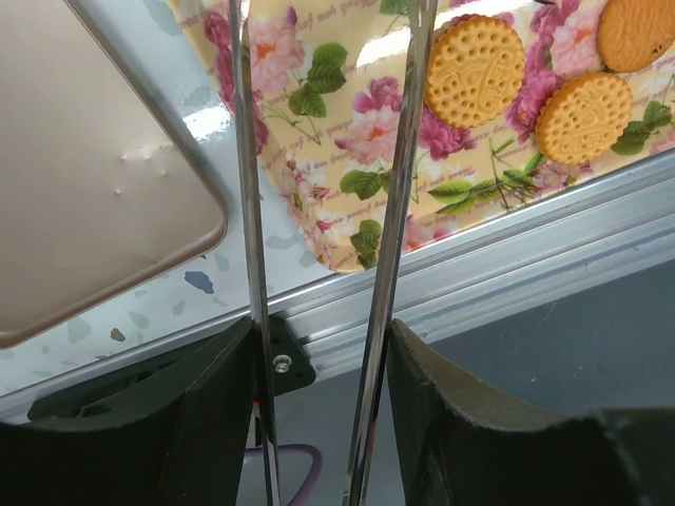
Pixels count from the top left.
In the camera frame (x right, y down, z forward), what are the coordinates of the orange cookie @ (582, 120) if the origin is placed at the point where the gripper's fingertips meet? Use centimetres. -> 13.0, -9.4, 6.0
